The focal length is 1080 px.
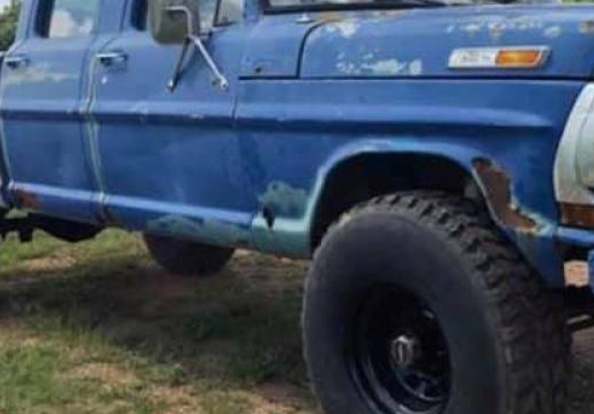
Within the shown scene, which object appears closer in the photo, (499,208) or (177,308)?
(499,208)

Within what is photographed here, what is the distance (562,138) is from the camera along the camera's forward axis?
294cm

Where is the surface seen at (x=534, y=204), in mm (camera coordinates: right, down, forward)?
(673, -9, 3057)

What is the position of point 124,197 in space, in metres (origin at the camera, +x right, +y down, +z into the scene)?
(-0.75, -0.05, 4.72)

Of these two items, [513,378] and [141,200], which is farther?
[141,200]

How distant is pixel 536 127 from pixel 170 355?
107 inches

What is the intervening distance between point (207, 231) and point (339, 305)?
34.1 inches

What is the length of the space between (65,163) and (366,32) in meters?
2.06

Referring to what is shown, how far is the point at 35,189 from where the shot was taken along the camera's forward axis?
533 cm

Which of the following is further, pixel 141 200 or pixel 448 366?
pixel 141 200

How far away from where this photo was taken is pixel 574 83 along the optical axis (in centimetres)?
293

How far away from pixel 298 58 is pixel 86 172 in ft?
5.14

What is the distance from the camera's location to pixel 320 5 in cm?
405

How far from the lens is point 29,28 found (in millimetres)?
5583

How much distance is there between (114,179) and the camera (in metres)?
4.75

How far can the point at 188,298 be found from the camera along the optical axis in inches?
250

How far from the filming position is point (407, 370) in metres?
3.60

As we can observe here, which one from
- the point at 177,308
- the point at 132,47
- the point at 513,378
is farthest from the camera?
the point at 177,308

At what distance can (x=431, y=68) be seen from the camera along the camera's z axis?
327 centimetres

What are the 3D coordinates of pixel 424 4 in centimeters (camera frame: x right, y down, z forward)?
(51, -81, 427)

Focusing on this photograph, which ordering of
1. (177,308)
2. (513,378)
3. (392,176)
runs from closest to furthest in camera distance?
(513,378) → (392,176) → (177,308)

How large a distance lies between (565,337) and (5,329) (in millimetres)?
3488

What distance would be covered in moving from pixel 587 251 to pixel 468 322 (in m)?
0.40
